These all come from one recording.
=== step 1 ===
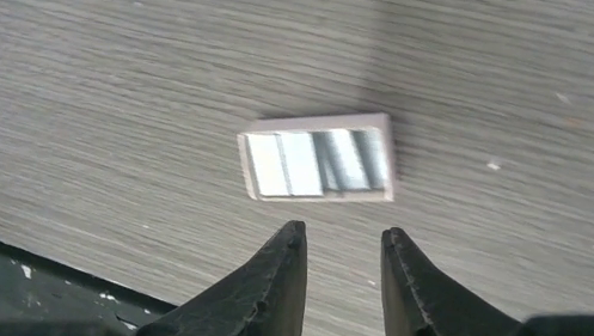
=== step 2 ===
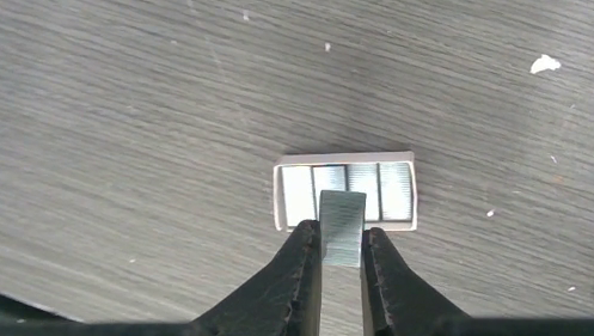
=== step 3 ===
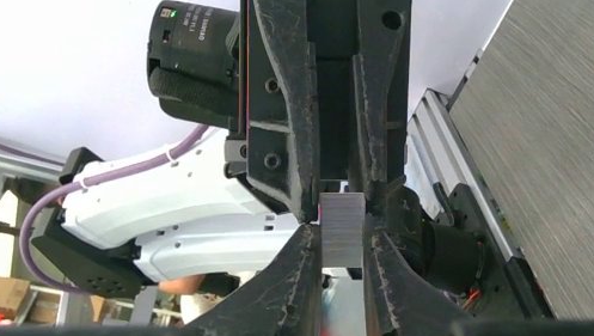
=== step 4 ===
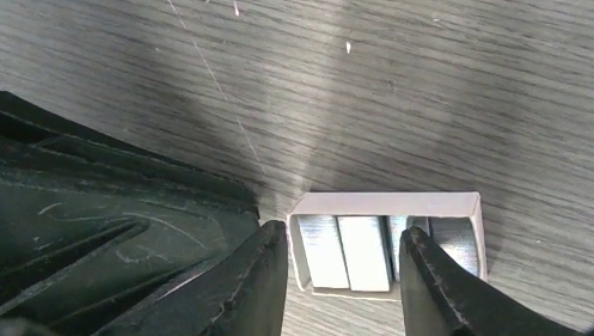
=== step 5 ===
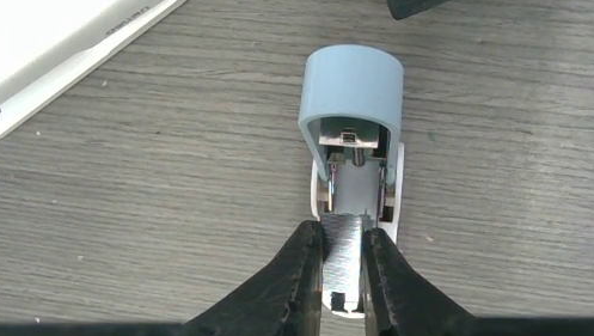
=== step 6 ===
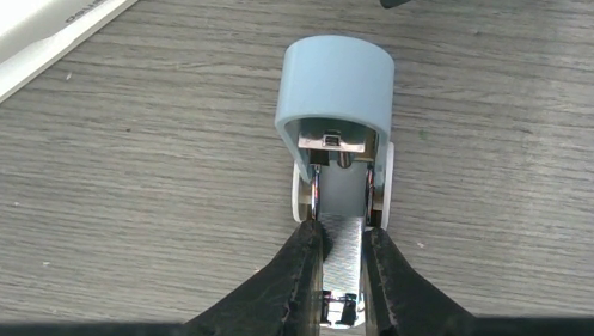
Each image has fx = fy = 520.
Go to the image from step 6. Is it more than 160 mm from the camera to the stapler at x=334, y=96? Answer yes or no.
No
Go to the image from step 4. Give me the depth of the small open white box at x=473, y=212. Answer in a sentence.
The z-distance from the camera to the small open white box at x=473, y=212 is 135 mm.
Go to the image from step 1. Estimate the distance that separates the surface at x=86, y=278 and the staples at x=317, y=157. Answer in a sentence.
The real-world distance between the surface at x=86, y=278 and the staples at x=317, y=157 is approximately 178 mm.
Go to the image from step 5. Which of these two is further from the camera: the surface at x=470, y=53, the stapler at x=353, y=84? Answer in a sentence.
Of the surface at x=470, y=53 and the stapler at x=353, y=84, the one sitting further away is the surface at x=470, y=53.
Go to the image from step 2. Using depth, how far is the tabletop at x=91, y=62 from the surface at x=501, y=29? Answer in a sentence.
A string stretched from the tabletop at x=91, y=62 to the surface at x=501, y=29 would measure 169 mm.
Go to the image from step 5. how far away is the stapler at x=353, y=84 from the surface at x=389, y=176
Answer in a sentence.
distance from the surface at x=389, y=176 to the stapler at x=353, y=84 is roughly 51 mm
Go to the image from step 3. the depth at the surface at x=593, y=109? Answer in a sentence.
The distance from the camera to the surface at x=593, y=109 is 403 mm.
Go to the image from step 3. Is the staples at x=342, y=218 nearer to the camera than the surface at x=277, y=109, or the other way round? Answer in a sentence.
Between the surface at x=277, y=109 and the staples at x=342, y=218, the one more in the foreground is the staples at x=342, y=218.
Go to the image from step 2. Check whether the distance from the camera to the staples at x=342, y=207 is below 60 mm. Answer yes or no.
No
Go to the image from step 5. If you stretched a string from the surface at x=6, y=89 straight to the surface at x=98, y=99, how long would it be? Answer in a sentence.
Measured in 3D, the distance from the surface at x=6, y=89 to the surface at x=98, y=99 is 38 mm.
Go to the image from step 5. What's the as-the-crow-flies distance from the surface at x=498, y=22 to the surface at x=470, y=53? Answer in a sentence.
The estimated distance from the surface at x=470, y=53 to the surface at x=498, y=22 is 13 mm.
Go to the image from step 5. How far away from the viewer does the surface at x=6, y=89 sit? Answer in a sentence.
From the lens, the surface at x=6, y=89 is about 153 mm away.
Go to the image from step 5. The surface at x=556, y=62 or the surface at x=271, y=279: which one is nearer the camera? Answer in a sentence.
Looking at the surface at x=556, y=62 and the surface at x=271, y=279, the camera sits closer to the surface at x=271, y=279.
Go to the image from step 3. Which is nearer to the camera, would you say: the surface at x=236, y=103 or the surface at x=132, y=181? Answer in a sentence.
Looking at the surface at x=236, y=103 and the surface at x=132, y=181, what sits nearer the lens is the surface at x=236, y=103.
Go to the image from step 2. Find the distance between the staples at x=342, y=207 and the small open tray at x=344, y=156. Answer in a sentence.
From the staples at x=342, y=207 to the small open tray at x=344, y=156 it is 69 mm.
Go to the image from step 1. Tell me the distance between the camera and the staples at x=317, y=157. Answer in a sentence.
The camera is separated from the staples at x=317, y=157 by 193 mm.
